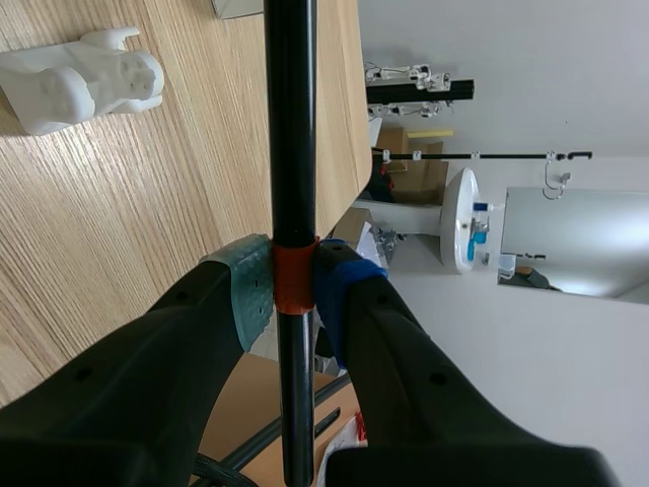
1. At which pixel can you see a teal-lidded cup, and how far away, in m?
Not in this picture.
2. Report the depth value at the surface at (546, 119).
~1.95 m.
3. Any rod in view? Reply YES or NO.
YES.
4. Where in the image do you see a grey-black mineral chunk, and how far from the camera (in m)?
No grey-black mineral chunk in this image.
